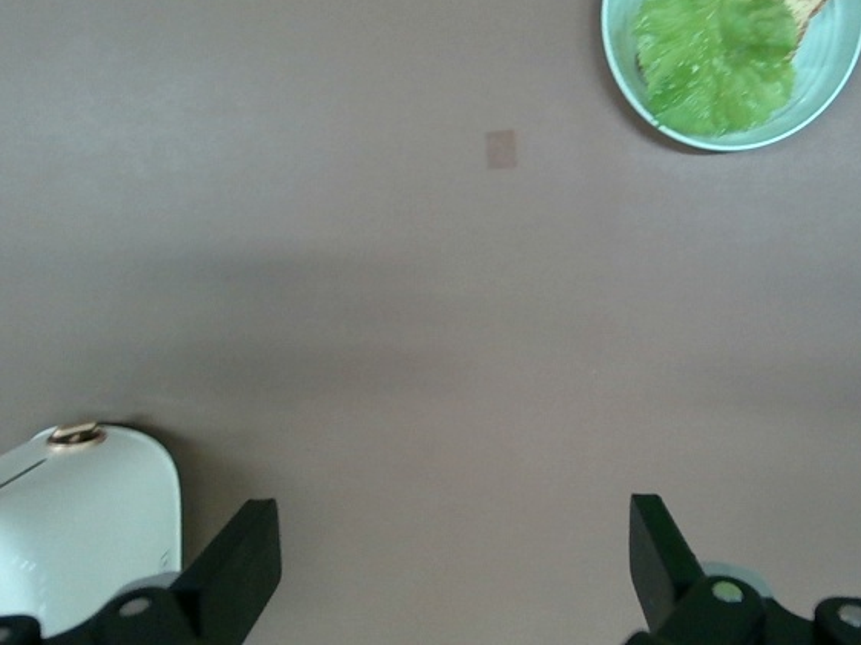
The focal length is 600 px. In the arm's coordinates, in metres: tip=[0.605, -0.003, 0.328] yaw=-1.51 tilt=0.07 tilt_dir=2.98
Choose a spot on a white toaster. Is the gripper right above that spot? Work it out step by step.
White toaster: at (89, 491)
Where the gripper would land: (489, 294)
Offset right in the picture: about -0.291 m
Offset up in the picture: about -0.123 m
Picture right, in the arm's axes = (cos(yaw), sin(yaw)) = (cos(-1.51), sin(-1.51)) = (0.061, -0.998)
Picture up, in the arm's axes = (-sin(yaw), cos(yaw)) = (0.998, 0.061)
Move = offset right * picture right + offset up * picture up = -0.291 * (0.061, -0.998) + (-0.123) * (0.998, 0.061) = (-0.141, 0.283) m
New position = tip + move = (0.605, -0.003) + (-0.141, 0.283) = (0.464, 0.280) m
Distance to move = sqrt((-0.141)^2 + 0.283^2) = 0.316 m
Lined up (within 0.02 m)? 0.316 >= 0.02, so no
